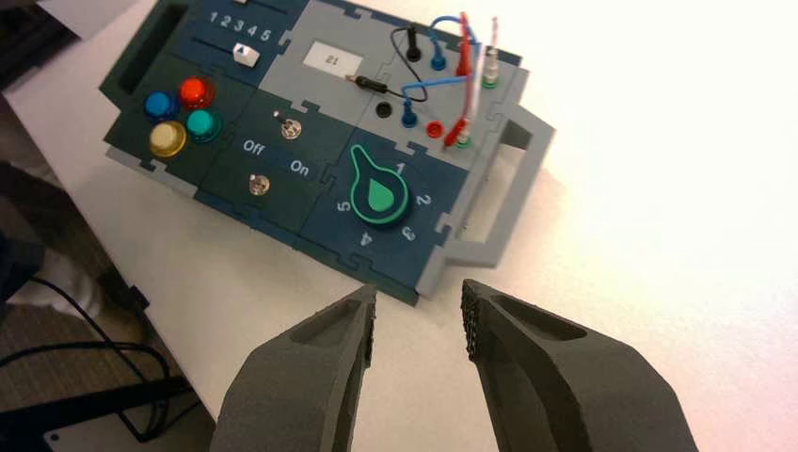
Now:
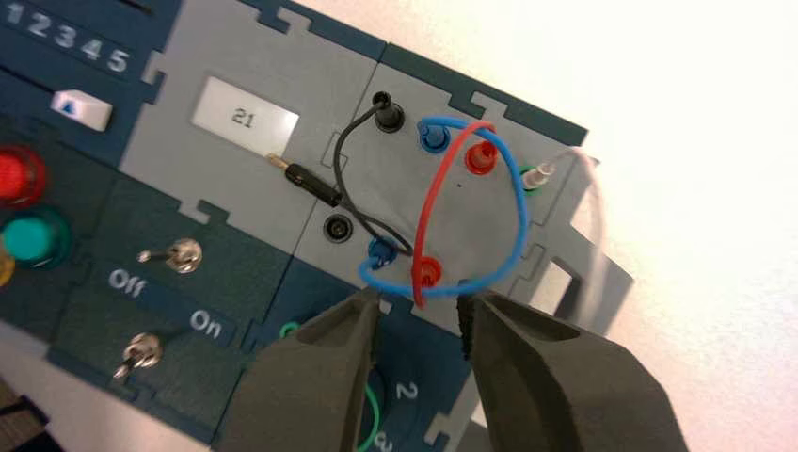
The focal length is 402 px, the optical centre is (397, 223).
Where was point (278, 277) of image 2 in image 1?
[346, 139]
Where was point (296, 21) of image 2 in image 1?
[365, 13]
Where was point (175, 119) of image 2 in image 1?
[294, 61]
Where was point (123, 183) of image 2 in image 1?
[259, 94]
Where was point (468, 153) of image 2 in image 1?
[456, 68]
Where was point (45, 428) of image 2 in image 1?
[145, 312]
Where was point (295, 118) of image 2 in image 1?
[361, 59]
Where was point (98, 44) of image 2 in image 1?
[255, 28]
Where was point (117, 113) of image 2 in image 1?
[261, 59]
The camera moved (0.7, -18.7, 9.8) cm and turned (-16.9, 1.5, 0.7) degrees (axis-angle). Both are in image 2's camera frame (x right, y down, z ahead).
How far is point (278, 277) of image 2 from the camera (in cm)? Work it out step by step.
In image 1: (346, 139)
Lens distortion: small
With the camera's turn undone = (346, 139) rotated by (16.9, -1.5, -0.7) degrees = (327, 3)
Disparity in y = 3 - 277 = -274 px
Pixels from centre = 3 - 223 = -220 px
Depth = (focal length · move down - pixels from centre · move ahead) / disparity = (402 · (-18.7) - (-220) · 9.8) / (-274) = (-7517.4 - (-2156)) / (-274) = -5361.4 / (-274) = 19.6 cm
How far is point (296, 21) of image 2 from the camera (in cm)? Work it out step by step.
In image 1: (365, 13)
Lens distortion: small
With the camera's turn undone = (365, 13) rotated by (16.9, -1.5, -0.7) degrees = (341, -172)
Disparity in y = -172 - 21 = -193 px
Pixels from centre = -172 - 223 = -395 px
Depth = (focal length · move down - pixels from centre · move ahead) / disparity = (402 · (-18.7) - (-395) · 9.8) / (-193) = (-7517.4 - (-3871)) / (-193) = -3646.4 / (-193) = 18.9 cm
